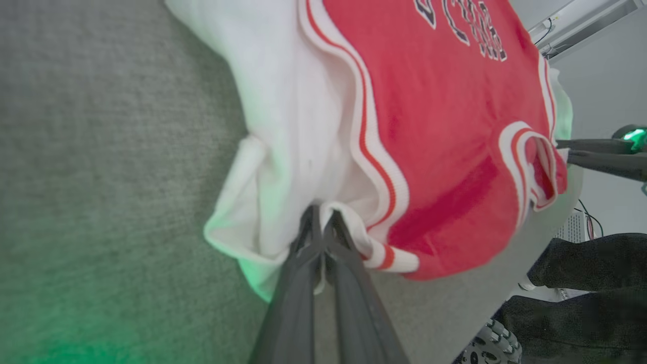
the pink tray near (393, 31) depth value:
Pink tray not found
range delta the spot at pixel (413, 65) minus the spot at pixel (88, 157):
7.6 centimeters
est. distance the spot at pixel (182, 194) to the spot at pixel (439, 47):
17.2 centimeters
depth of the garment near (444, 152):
14.3 centimeters
